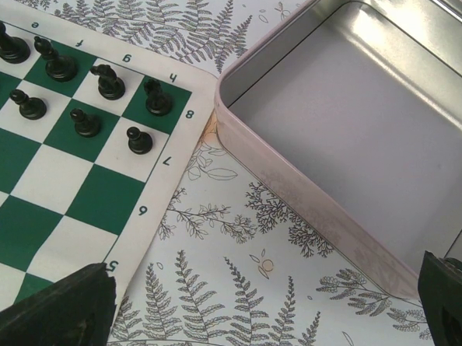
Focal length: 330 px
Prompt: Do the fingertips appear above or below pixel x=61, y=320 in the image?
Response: Above

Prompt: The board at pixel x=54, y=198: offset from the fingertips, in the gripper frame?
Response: 14.0 cm left, 3.9 cm down, 10.4 cm forward

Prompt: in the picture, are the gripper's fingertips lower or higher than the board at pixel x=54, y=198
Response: Lower

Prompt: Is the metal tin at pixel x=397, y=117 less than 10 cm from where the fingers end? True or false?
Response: False

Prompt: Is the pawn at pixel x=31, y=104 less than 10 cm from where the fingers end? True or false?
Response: False

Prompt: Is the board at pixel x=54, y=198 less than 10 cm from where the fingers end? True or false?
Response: False

